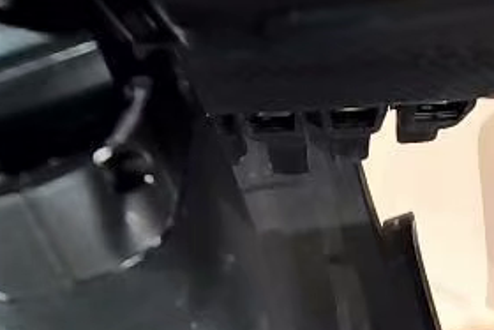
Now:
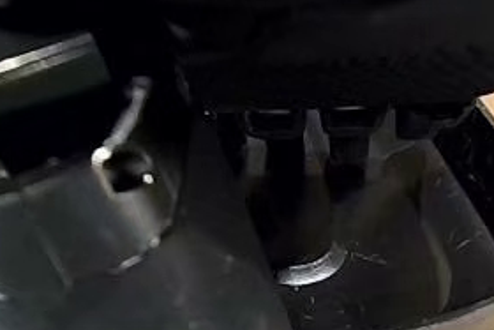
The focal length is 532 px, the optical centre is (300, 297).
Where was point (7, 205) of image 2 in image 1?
on the gripper
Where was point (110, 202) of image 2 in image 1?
on the gripper
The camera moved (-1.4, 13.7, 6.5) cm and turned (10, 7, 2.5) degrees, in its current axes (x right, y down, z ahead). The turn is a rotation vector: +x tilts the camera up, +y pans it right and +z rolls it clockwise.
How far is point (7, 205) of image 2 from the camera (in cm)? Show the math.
In image 1: it moves with the camera, so can't triangulate
Depth ≈ 4.8 cm
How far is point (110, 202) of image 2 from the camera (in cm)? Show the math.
In image 1: it moves with the camera, so can't triangulate
Depth ≈ 5.0 cm
